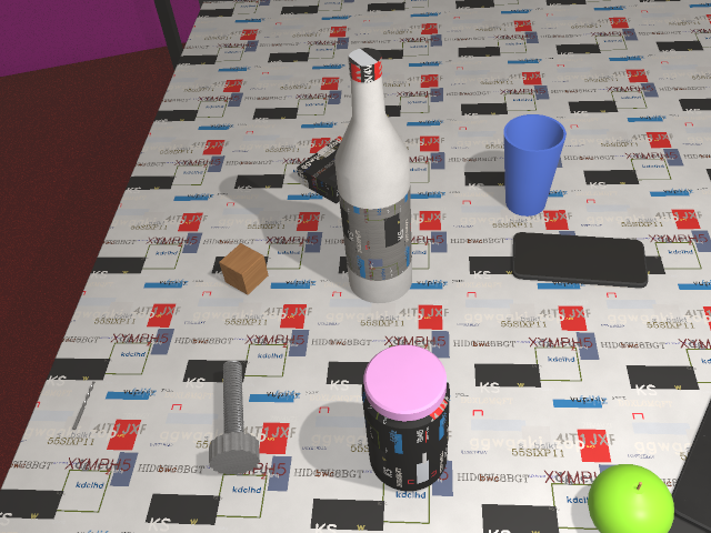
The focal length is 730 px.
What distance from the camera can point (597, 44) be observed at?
46.67 inches

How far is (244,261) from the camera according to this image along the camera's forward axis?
861 mm

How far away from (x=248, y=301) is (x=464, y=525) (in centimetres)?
36.1

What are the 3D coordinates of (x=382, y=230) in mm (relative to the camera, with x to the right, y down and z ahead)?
(28, -38, 765)

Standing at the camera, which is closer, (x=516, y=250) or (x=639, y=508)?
(x=639, y=508)

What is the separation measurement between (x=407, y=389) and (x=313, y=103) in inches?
25.33

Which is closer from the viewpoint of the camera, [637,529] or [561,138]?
[637,529]

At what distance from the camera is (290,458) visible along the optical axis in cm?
72.6

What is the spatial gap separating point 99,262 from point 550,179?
573 millimetres

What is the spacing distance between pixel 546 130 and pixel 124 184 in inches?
71.40

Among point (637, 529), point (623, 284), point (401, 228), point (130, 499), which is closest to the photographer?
point (637, 529)

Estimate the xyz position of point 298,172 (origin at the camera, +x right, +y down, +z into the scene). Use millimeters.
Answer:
(-77, -127, 991)

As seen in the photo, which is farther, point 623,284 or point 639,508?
point 623,284

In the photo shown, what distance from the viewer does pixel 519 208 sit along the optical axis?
0.924 metres

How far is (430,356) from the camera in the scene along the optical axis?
625 millimetres

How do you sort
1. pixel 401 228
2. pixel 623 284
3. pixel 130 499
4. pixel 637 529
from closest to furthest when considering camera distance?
pixel 637 529 < pixel 130 499 < pixel 401 228 < pixel 623 284

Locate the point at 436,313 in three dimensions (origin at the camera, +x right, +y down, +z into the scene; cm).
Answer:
(9.2, 5.4, 83.6)

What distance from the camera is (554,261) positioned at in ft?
2.838

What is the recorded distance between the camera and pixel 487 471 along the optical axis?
701mm

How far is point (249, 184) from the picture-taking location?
1.013m

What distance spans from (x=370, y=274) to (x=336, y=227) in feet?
0.480

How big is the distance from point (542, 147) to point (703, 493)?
44.0 centimetres

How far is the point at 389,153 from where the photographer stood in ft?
2.326
